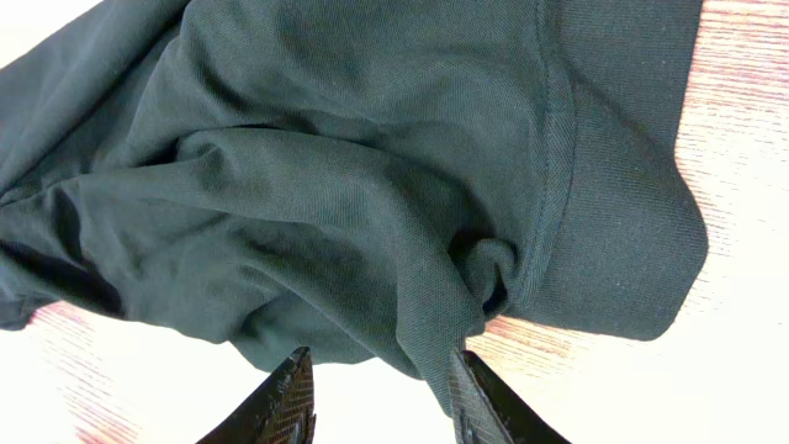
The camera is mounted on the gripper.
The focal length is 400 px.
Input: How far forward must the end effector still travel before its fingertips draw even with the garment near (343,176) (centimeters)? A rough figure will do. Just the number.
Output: 12
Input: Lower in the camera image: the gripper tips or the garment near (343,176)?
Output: the gripper tips
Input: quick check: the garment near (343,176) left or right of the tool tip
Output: left
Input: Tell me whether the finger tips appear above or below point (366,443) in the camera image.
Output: above
